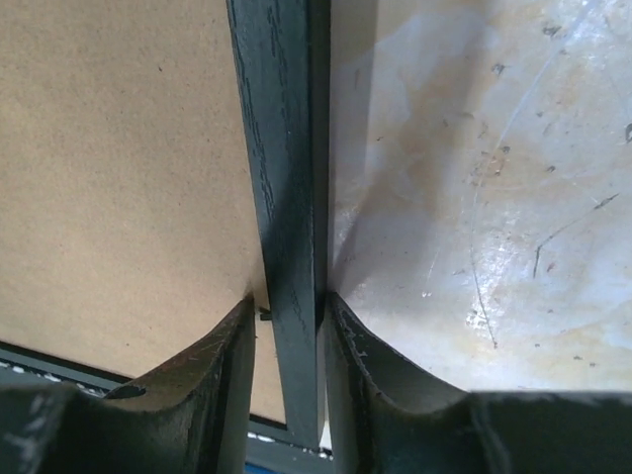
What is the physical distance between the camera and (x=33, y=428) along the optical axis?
0.03 meters

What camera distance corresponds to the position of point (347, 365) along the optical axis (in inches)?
3.44

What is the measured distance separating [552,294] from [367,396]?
0.08m

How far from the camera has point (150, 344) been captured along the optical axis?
7.57 inches

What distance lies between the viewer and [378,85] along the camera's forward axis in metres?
0.09

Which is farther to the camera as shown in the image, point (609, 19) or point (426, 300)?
point (426, 300)

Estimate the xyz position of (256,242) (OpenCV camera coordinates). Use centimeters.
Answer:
(-1.7, 0.1, 12.6)

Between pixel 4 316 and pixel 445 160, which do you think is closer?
pixel 445 160

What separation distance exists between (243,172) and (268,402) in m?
0.14

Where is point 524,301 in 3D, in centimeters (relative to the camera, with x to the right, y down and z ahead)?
(5.8, 1.8, 12.4)

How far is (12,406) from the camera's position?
3.1 centimetres

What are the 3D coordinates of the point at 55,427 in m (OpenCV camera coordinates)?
(-0.019, 0.014, 0.030)

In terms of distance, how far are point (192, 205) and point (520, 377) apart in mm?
123

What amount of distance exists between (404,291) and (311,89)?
0.07m

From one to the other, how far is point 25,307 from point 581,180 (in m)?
0.23

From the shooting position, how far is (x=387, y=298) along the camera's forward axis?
0.14 m

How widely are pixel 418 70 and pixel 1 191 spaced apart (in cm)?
13.6

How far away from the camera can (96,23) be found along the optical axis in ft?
0.29

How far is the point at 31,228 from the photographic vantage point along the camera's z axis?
0.15 meters

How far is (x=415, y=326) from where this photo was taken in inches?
5.76

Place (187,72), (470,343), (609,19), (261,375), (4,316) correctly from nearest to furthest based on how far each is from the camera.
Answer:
(609,19), (187,72), (470,343), (261,375), (4,316)

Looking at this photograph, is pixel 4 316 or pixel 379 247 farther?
pixel 4 316

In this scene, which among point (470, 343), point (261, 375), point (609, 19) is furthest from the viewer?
point (261, 375)
